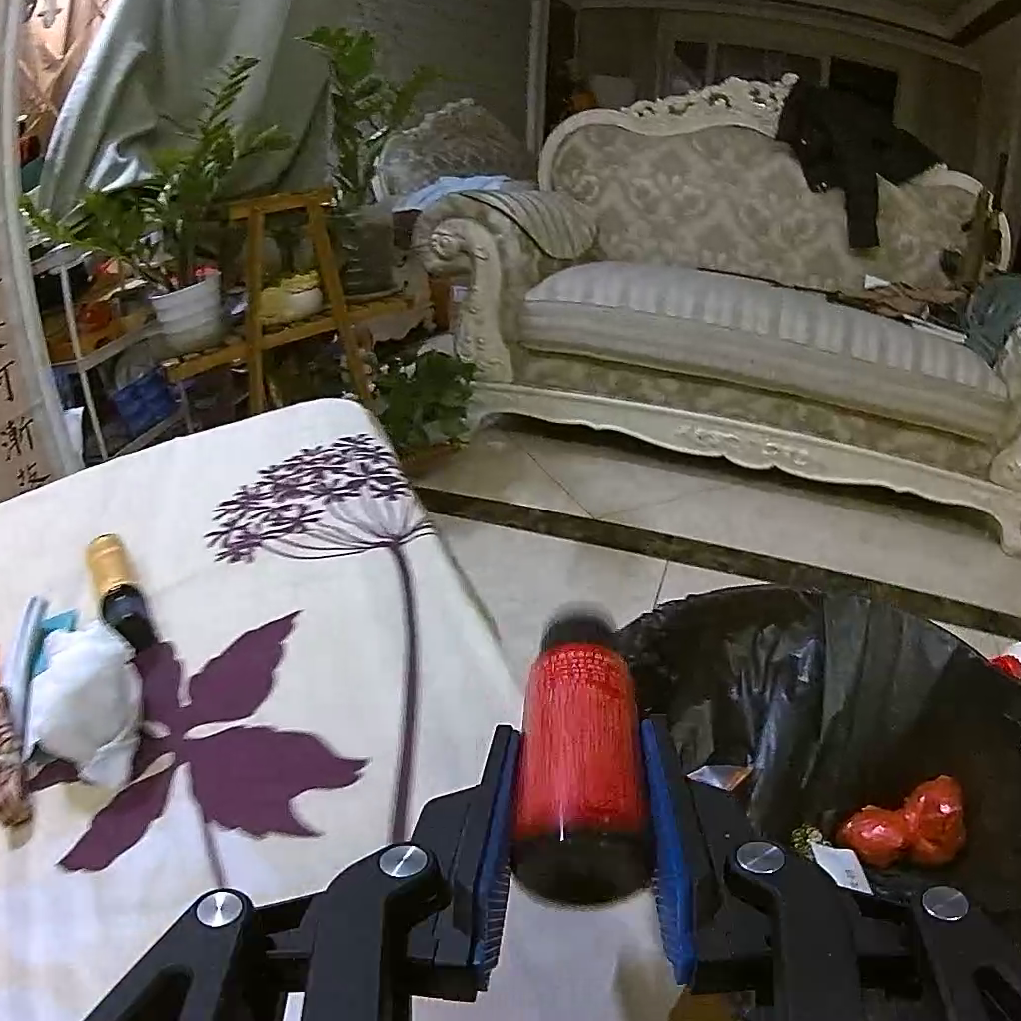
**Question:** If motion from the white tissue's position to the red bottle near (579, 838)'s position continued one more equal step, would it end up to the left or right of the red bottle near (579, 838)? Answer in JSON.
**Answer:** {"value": "right"}

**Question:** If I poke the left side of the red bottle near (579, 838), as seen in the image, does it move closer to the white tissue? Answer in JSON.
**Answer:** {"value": "no"}

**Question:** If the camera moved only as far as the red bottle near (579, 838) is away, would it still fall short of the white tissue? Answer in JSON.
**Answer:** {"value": "yes"}

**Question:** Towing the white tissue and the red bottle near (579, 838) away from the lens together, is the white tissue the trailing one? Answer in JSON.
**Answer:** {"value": "no"}

